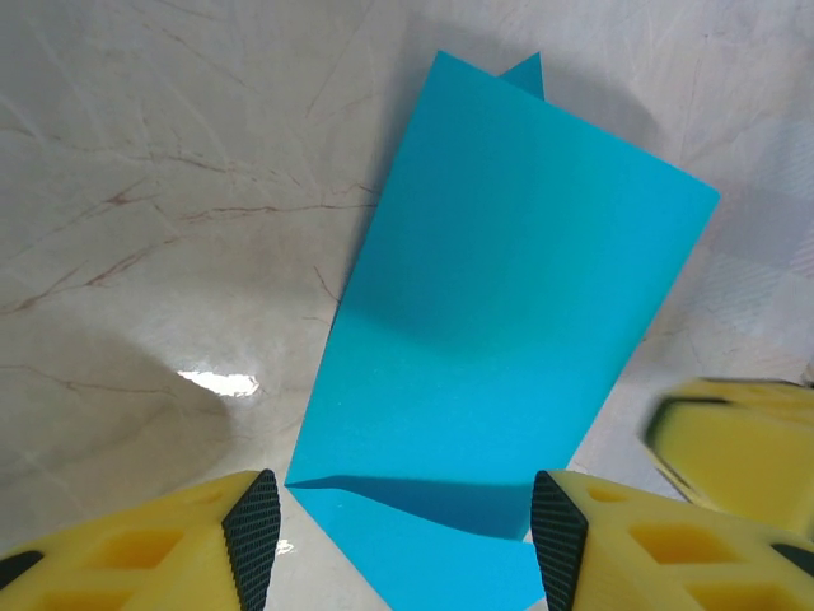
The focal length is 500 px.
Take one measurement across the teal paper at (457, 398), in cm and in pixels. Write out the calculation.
Physical span ~ 13.9 cm
Edge pixels: (374, 587), (580, 120)
Apparent span = sqrt((580 - 374)**2 + (587 - 120)**2) = 510 px
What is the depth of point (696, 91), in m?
0.152
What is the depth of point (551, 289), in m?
0.127
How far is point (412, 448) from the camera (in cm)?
12.6
